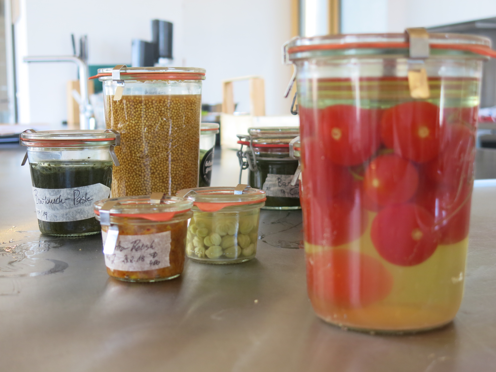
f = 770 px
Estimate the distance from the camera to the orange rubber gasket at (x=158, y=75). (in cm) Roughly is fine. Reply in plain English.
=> About 73 centimetres from the camera.
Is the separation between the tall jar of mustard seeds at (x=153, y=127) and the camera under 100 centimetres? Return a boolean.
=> true
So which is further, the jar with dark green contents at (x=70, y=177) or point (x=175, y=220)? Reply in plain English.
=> The jar with dark green contents at (x=70, y=177) is the farther one.
